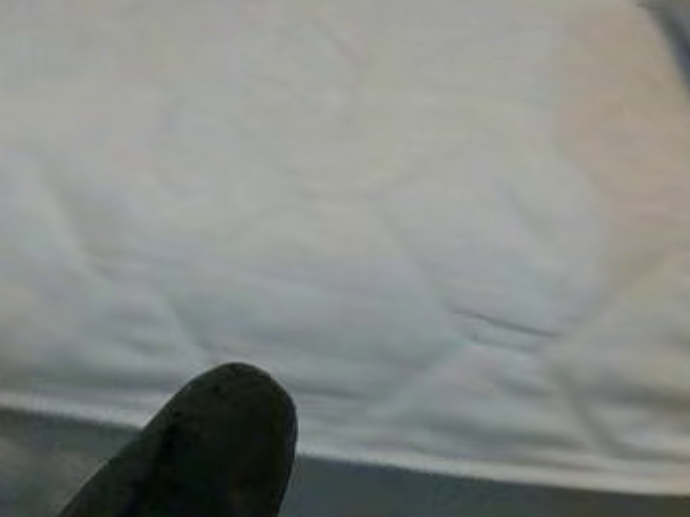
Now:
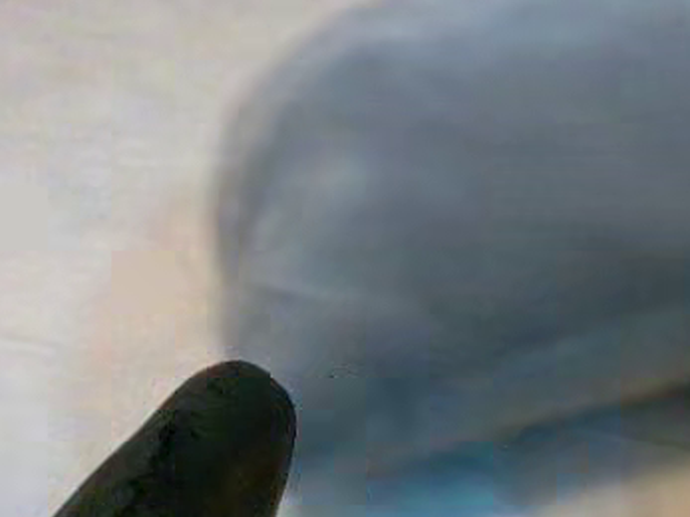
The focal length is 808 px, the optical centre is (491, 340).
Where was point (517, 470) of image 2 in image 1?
out of view
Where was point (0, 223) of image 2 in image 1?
[465, 41]
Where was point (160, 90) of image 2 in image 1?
out of view
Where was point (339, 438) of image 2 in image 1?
out of view
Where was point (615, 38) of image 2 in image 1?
out of view
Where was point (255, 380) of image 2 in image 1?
on the gripper
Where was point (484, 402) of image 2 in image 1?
out of view
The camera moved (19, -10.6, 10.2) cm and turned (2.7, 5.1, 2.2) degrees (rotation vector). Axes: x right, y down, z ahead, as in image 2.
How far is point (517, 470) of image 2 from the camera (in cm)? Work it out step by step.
Match in image 1: out of view, so can't triangulate
Depth ≈ 32.2 cm
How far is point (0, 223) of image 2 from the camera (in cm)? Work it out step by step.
Match in image 1: (465, 41)
Lens distortion: small
With the camera's turn undone = (465, 41) rotated by (-2.7, -5.1, -2.2) degrees = (383, 84)
Parallax in x = 383 − 0 = 383 px
Pixels from centre = 383 − 491 = -108 px
Depth = (focal length × move right − pixels from centre × move ahead) ÷ parallax = (808 × 19 − (-108) × 10.2) ÷ 383 = (15352 − (-1101.6)) ÷ 383 = 16453.6 ÷ 383 = 43.0 cm
